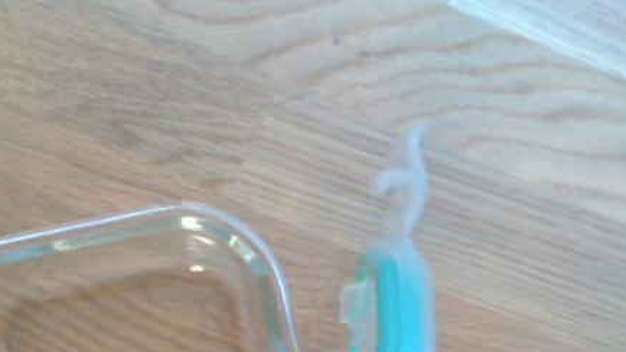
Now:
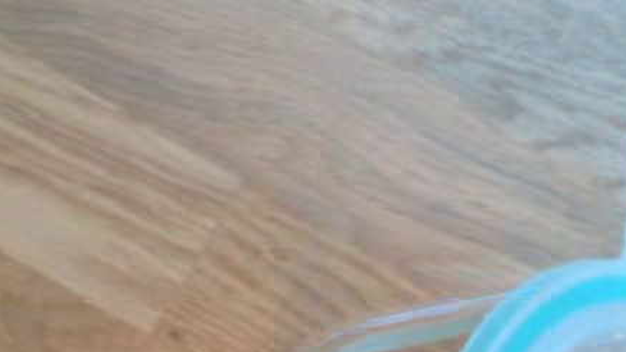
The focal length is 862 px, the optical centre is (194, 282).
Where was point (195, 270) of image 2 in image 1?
out of view
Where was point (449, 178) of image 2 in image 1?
[96, 193]
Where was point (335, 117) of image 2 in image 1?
[8, 161]
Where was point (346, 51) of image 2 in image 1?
[10, 115]
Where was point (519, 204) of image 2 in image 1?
[151, 204]
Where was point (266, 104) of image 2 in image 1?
out of view
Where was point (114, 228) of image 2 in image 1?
out of view
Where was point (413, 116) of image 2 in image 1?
[63, 153]
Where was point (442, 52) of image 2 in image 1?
[77, 106]
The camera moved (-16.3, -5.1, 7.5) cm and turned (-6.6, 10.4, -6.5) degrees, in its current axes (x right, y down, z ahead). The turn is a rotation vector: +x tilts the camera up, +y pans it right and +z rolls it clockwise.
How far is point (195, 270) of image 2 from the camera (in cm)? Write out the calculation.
Match in image 1: out of view, so can't triangulate
Depth ~ 23.9 cm
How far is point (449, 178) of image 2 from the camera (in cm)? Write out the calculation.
Match in image 1: (96, 193)
Lens distortion: small
Without the rotation = (96, 193) rotated by (6.6, -10.4, 6.5) degrees = (-54, 65)
Parallax in x = -54 - 449 = -503 px
Pixels from centre = -54 - 194 = -248 px
Depth = (focal length * move right - pixels from centre * move ahead) / parallax = (862 * (-16.3) - (-248) * 7.5) / (-503) = (-14050.6 - (-1860)) / (-503) = -12190.6 / (-503) = 24.2 cm
